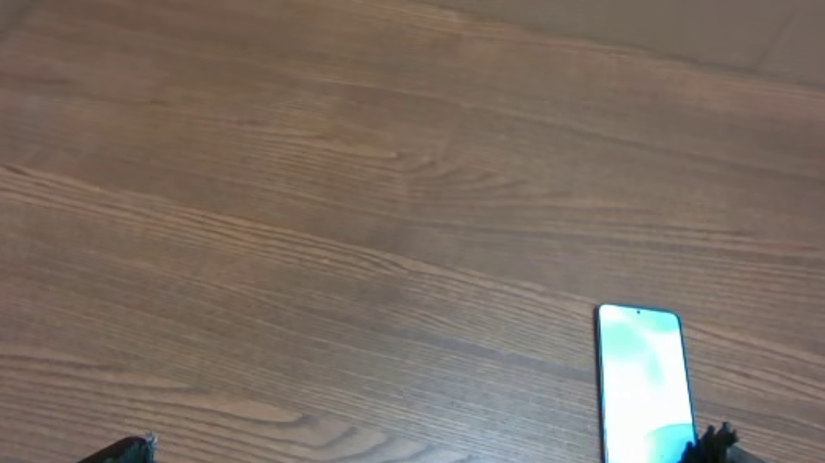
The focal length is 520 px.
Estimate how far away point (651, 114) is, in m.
0.590
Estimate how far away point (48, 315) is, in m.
0.429
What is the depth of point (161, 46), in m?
0.587
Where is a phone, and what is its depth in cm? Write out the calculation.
Position in the image: (647, 413)
Edges: (601, 401), (690, 395)
Apparent span = sqrt((690 - 601)^2 + (401 - 395)^2) = 89 px
Physical span: about 7.7 cm
Distance from the camera = focal length * physical span / apparent span = 520 * 7.7 / 89 = 45.0 cm
